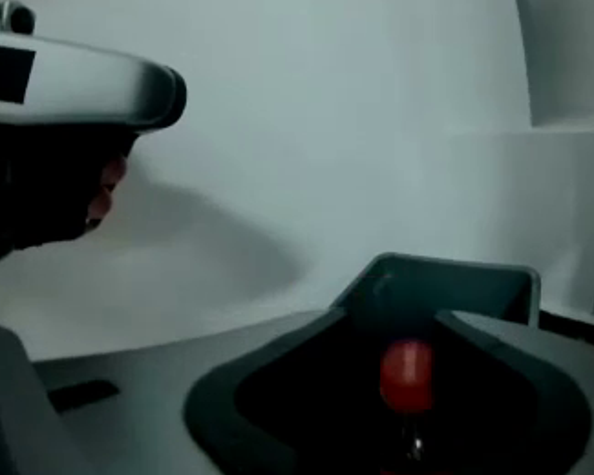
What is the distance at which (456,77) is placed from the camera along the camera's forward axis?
1.005 feet

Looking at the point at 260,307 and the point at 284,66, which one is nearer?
the point at 284,66

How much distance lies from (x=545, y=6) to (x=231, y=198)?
1.571ft

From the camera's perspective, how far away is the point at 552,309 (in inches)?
13.14

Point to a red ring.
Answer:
[404, 474]

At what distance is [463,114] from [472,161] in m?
0.076

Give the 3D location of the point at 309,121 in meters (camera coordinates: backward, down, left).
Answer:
(-0.295, -0.128, -0.009)

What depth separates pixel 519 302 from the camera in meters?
0.192

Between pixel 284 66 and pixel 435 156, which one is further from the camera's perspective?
pixel 435 156

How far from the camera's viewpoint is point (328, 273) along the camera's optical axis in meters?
0.357

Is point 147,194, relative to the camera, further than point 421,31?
No

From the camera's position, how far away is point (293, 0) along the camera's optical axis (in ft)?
0.802

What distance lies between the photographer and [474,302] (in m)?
0.239

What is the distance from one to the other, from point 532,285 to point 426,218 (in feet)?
0.829

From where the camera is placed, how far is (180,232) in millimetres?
277

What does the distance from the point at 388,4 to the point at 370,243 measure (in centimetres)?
34.1

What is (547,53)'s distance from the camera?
0.218m

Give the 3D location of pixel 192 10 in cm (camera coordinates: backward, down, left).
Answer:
(-21.7, -20.4, 11.6)
